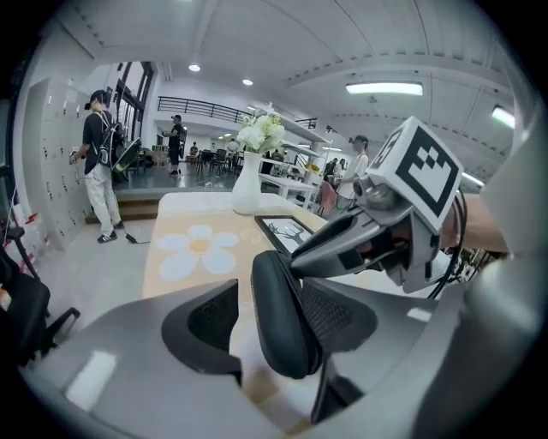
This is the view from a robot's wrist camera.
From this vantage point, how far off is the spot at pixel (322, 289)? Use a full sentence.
The camera sees the spot at pixel (322, 289) at a depth of 7.0 cm.
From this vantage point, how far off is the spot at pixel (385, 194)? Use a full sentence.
The camera sees the spot at pixel (385, 194) at a depth of 8.8 cm.
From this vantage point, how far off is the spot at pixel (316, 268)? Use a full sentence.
The camera sees the spot at pixel (316, 268) at a depth of 11.6 cm.
